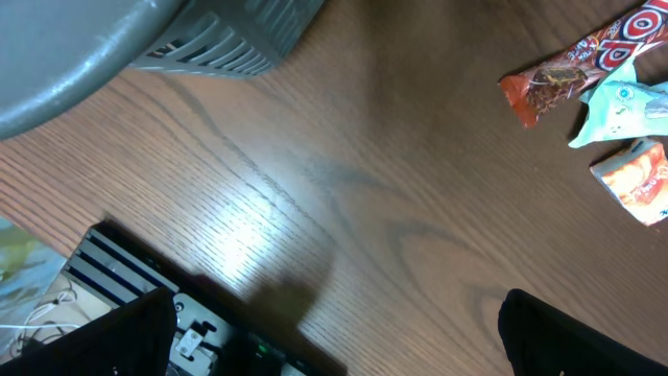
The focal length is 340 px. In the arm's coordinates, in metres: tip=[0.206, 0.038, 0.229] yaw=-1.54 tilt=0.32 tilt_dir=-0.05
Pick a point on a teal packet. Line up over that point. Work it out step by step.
Teal packet: pixel (627, 115)
Going straight down, the gripper lands at: (329, 188)
Error right in the picture ≈ 0.250 m
Error up in the picture ≈ 0.070 m
Picture right, in the arm's axes = (cos(yaw), sin(yaw)) = (cos(-1.54), sin(-1.54)) = (0.031, -1.000)
Picture up, in the arm's axes = (-sin(yaw), cos(yaw)) = (1.000, 0.031)
Move = error right × picture right + error up × picture up = 0.250 × (0.031, -1.000) + 0.070 × (1.000, 0.031) = (0.078, -0.248) m
Goal = tip + move = (0.206, 0.038) + (0.078, -0.248) = (0.284, -0.210) m
Length of the move = √(0.078² + (-0.248)²) = 0.260 m
Lined up to begin with (within 0.02 m)? 0.260 ≥ 0.02, so no
